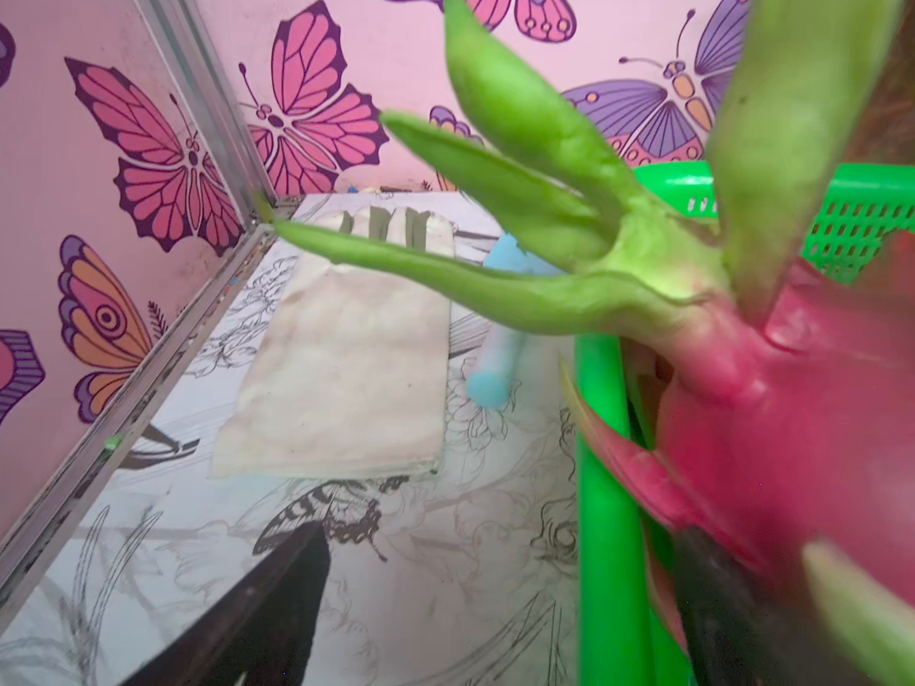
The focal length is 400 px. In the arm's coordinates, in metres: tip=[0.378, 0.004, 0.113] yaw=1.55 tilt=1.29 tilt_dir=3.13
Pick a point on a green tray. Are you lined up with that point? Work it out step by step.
Green tray: at (881, 198)
Where the gripper would land if lowered straight down: (512, 647)
Error right in the picture ≈ 0.221 m
Error up in the picture ≈ 0.181 m
Picture right, in the arm's axes = (cos(yaw), sin(yaw)) = (cos(1.55), sin(1.55)) = (0.021, 1.000)
Picture up, in the arm's axes = (-sin(yaw), cos(yaw)) = (-1.000, 0.021)
Move = error right * picture right + error up * picture up = 0.221 * (0.021, 1.000) + 0.181 * (-1.000, 0.021) = (-0.176, 0.225) m
Target = tip + move = (0.378, 0.004) + (-0.176, 0.225) = (0.202, 0.229) m
Distance to move = sqrt((-0.176)^2 + 0.225^2) = 0.286 m
Lined up (within 0.02 m)? 0.286 >= 0.02, so no
